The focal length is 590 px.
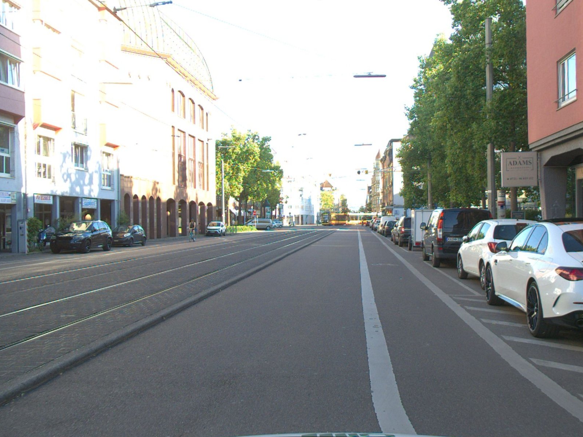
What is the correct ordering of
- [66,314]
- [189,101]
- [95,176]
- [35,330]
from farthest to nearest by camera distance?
1. [189,101]
2. [95,176]
3. [66,314]
4. [35,330]

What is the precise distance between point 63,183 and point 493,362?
112ft

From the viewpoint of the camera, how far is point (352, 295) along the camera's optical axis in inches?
460

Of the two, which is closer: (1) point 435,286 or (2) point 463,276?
(1) point 435,286

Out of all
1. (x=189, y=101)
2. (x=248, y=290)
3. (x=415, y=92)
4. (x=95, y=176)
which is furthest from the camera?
(x=189, y=101)

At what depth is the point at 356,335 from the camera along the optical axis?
305 inches

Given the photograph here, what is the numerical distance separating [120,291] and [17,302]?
198cm

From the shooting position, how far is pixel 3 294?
41.3 feet

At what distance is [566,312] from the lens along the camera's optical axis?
6.85 metres

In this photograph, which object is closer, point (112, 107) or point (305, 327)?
point (305, 327)

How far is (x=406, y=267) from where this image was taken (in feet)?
60.1

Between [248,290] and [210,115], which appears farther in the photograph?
[210,115]

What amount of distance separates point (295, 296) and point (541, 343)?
211 inches

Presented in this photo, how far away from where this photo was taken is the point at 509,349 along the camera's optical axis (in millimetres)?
6765

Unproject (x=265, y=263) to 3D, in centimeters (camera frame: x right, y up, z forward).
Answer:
(-83, -137, 1897)

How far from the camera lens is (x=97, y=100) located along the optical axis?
135 feet

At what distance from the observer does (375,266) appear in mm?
18441

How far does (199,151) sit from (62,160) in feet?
106

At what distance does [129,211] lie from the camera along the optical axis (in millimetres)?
46686

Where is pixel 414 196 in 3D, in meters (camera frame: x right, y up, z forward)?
(14.46, 2.41, 68.31)

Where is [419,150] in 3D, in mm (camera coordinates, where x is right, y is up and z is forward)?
(11407, 5735, 52017)

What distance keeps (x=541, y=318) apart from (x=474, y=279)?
278 inches

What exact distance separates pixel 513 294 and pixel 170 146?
50.4 m
